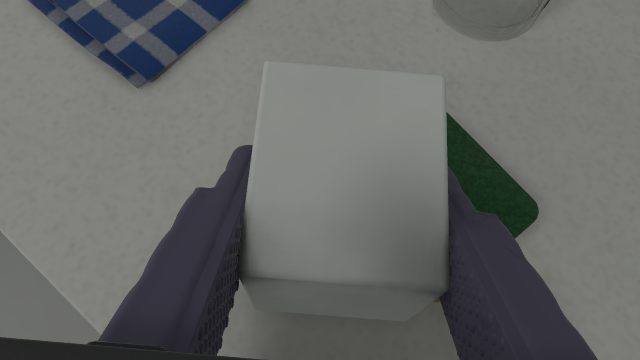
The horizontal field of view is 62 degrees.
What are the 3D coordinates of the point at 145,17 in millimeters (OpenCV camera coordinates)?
(-102, -95, 315)

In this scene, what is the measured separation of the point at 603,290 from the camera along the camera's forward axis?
0.27m

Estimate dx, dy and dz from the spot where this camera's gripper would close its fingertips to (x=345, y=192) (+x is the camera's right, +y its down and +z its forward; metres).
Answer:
(0.000, 0.002, -0.053)

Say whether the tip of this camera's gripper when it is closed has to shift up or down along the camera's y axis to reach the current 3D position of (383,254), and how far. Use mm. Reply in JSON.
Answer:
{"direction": "down", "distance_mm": 19}

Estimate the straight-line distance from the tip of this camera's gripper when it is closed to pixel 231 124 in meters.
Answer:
0.11

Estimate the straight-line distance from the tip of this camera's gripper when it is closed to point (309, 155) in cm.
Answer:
5.1

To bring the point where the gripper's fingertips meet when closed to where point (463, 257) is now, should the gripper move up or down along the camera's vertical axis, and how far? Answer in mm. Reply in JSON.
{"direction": "down", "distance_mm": 19}

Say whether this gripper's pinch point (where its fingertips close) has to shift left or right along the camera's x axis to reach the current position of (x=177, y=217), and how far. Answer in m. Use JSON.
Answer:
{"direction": "left", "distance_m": 0.045}

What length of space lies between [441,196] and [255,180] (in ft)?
0.18

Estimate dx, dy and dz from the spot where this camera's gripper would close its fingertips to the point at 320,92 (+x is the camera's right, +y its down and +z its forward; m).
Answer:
(-0.008, -0.028, -0.041)

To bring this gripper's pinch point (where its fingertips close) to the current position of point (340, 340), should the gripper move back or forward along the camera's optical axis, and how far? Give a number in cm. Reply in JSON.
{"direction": "forward", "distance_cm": 4.6}

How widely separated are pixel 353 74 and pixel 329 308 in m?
0.08

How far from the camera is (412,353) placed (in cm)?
25.3

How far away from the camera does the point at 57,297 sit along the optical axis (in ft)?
1.29

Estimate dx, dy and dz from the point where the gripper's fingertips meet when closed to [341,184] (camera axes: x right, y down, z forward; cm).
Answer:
(-0.2, 0.0, -5.2)

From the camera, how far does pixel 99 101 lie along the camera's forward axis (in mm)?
297

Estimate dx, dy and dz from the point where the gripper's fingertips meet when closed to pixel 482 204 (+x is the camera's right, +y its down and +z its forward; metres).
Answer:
(0.068, 0.010, 0.041)

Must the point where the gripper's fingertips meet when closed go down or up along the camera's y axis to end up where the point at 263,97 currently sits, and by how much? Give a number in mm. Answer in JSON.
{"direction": "up", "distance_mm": 27}

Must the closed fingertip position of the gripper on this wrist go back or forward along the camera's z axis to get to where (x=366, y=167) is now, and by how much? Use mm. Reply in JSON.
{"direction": "back", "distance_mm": 50}
